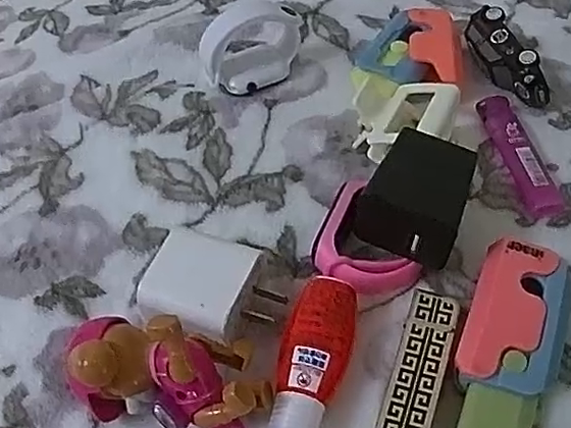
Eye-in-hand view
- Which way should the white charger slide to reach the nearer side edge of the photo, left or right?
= left
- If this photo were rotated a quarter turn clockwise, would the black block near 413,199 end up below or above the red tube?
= below
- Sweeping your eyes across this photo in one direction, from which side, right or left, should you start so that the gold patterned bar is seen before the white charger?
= right
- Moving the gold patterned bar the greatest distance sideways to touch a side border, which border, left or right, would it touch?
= left
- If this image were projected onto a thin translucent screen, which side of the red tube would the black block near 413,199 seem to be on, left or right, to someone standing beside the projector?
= right
